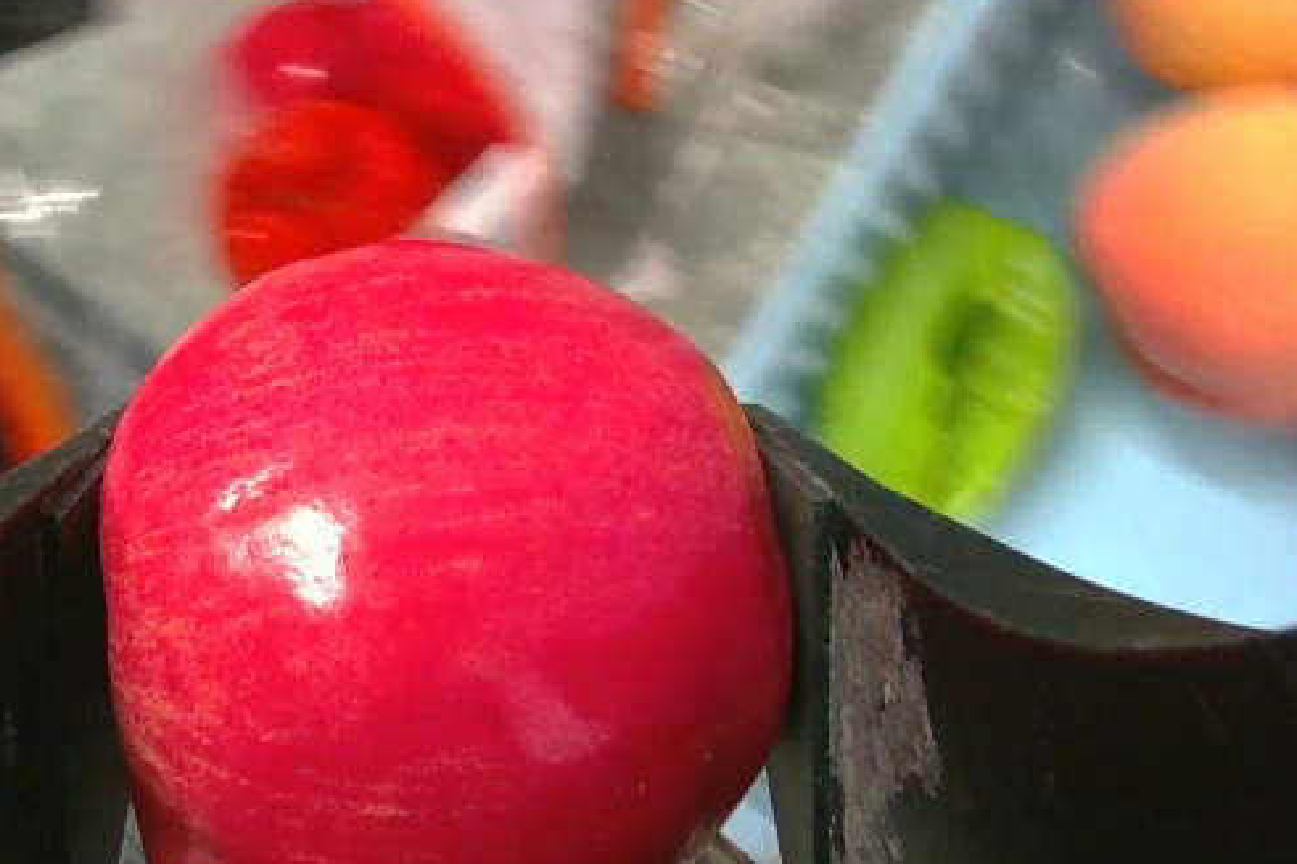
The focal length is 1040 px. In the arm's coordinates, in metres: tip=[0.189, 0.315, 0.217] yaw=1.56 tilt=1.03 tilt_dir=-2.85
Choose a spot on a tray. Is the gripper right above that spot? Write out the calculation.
Tray: at (1184, 511)
Going straight down, the gripper lands at: (777, 392)
Gap right in the picture: about 0.109 m
Gap up in the picture: about -0.032 m
Picture right, in the arm's axes = (cos(yaw), sin(yaw)) = (cos(1.56), sin(1.56)) = (0.011, 1.000)
Picture up, in the arm's axes = (-sin(yaw), cos(yaw)) = (-1.000, 0.011)
Move = gap right * picture right + gap up * picture up = 0.109 * (0.011, 1.000) + (-0.032) * (-1.000, 0.011) = (0.033, 0.109) m
New position = tip + move = (0.189, 0.315) + (0.033, 0.109) = (0.222, 0.424) m
Length of the move = sqrt(0.033^2 + 0.109^2) = 0.114 m
Lined up (within 0.02 m)? 0.114 >= 0.02, so no
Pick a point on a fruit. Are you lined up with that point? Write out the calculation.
Fruit: at (445, 572)
Going straight down, the gripper lands at: (777, 392)
Gap right in the picture: about 0.026 m (as if seen from straight overhead; perspective puts the point's pixel left of the landing spot)
Gap up in the picture: about -0.012 m
Picture right, in the arm's axes = (cos(yaw), sin(yaw)) = (cos(1.56), sin(1.56)) = (0.011, 1.000)
Picture up, in the arm's axes = (-sin(yaw), cos(yaw)) = (-1.000, 0.011)
Move = gap right * picture right + gap up * picture up = 0.026 * (0.011, 1.000) + (-0.012) * (-1.000, 0.011) = (0.012, 0.026) m
New position = tip + move = (0.189, 0.315) + (0.012, 0.026) = (0.201, 0.341) m
Length of the move = sqrt(0.012^2 + 0.026^2) = 0.029 m
Lined up (within 0.02 m)? 0.029 >= 0.02, so no
